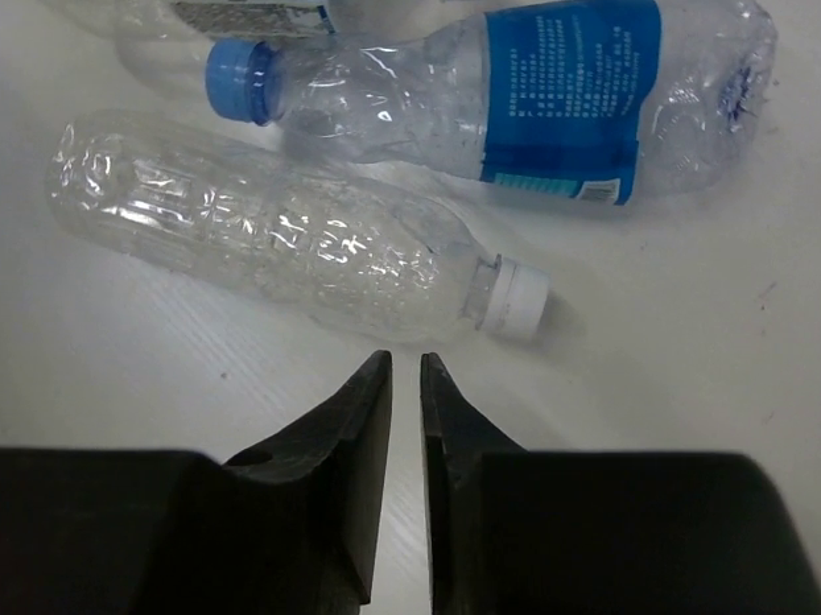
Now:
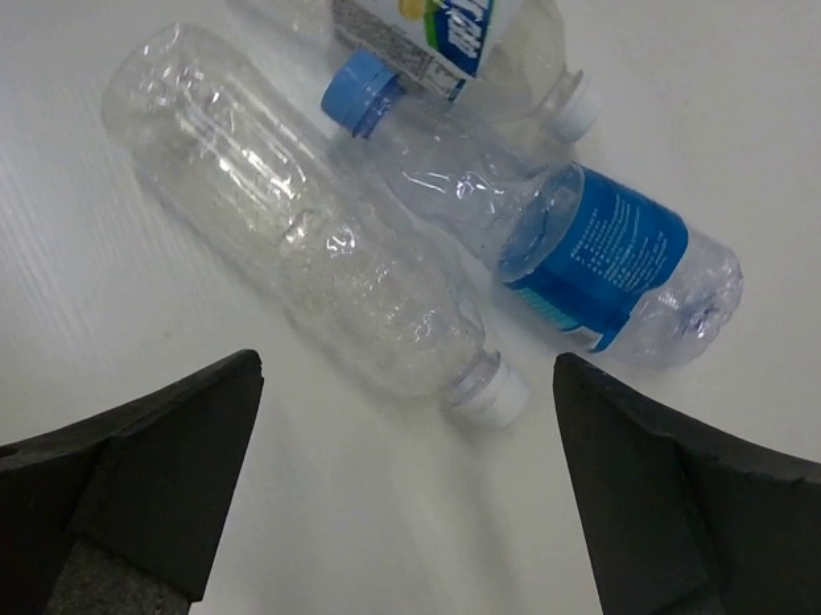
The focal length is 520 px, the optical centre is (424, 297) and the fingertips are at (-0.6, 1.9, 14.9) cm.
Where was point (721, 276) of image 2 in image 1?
[738, 31]
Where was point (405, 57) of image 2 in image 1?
[268, 21]
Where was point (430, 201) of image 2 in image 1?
[357, 140]
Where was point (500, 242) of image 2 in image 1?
[455, 141]
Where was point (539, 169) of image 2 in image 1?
[426, 47]
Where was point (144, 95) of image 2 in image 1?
[72, 192]
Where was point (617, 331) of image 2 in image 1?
[633, 167]
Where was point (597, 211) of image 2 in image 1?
[516, 51]
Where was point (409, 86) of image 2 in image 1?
[283, 45]
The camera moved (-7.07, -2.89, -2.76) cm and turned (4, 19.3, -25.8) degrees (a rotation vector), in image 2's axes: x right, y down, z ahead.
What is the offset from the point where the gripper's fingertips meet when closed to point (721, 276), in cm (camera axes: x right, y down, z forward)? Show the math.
Match in image 1: (738, 31)
Lens distortion: small
Without the rotation = (738, 31) rotated by (-4, -19.3, 25.8) degrees = (593, 209)
Shift in x = 593 - 721 = -128 px
Pixels from centre = 593 - 424 = 169 px
Depth = (focal length · move right - pixels from centre · move ahead) / shift = (520 · (-7.07) - 169 · (-2.76)) / (-128) = (-3676.4 - (-466.44)) / (-128) = -3209.96 / (-128) = 25.1 cm
Right of the camera ≈ 14.5 cm
Down from the camera ≈ -1.0 cm
From the fingertips = (right, down, depth) - fingertips = (14.5, -1.0, 25.1) - (-0.6, 1.9, 14.9) = (15.1, -2.9, 10.2) cm
Is that point where the fingertips would close? no
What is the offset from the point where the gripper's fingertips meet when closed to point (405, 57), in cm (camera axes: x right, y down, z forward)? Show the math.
Match in image 1: (268, 21)
Lens distortion: small
Without the rotation = (268, 21) rotated by (-4, -19.3, 25.8) degrees = (217, -49)
Shift in x = 217 - 405 = -188 px
Pixels from centre = 217 - 424 = -207 px
Depth = (focal length · move right - pixels from centre · move ahead) / shift = (520 · (-7.07) - (-207) · (-2.76)) / (-188) = (-3676.4 - 571.32) / (-188) = -4247.72 / (-188) = 22.6 cm
Right of the camera = (x - centre x) · depth / focal length = (405 - 424) · 22.6 / 520 = -0.8 cm
Down from the camera = (y - centre y) · depth / focal length = (57 - 297) · 22.6 / 520 = -10.4 cm
From the fingertips = (right, down, depth) - fingertips = (-0.8, -10.4, 22.6) - (-0.6, 1.9, 14.9) = (-0.2, -12.3, 7.7) cm
Is that point where the fingertips would close? no
